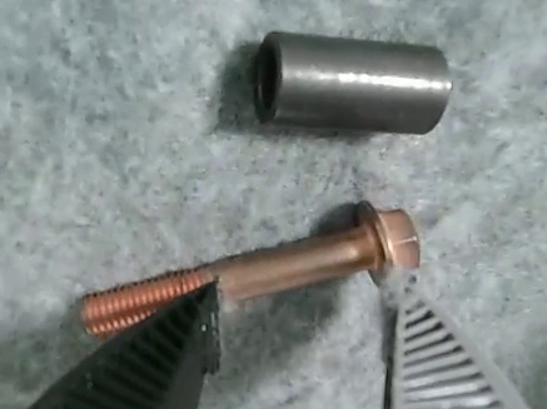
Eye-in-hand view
Q: At what distance from the camera does the copper bolt at 268,265 appear? (in cm) Use a full sentence.
A: The depth at the copper bolt at 268,265 is 11.9 centimetres.
Q: I need the actual distance from the copper bolt at 268,265 to the black sleeve at 352,83, not the on-screen one. (in cm) Use a full sentence.
A: The 3D distance between the copper bolt at 268,265 and the black sleeve at 352,83 comes to 4.2 centimetres.
Q: What's the distance to the black sleeve at 352,83 from the camera position? (in cm) Use a full sentence.
A: Measured from the camera, the black sleeve at 352,83 is 9.9 centimetres away.
Q: From the camera, how far is pixel 532,143? (in cm) Use a full sentence.
A: The camera is separated from pixel 532,143 by 12.8 centimetres.
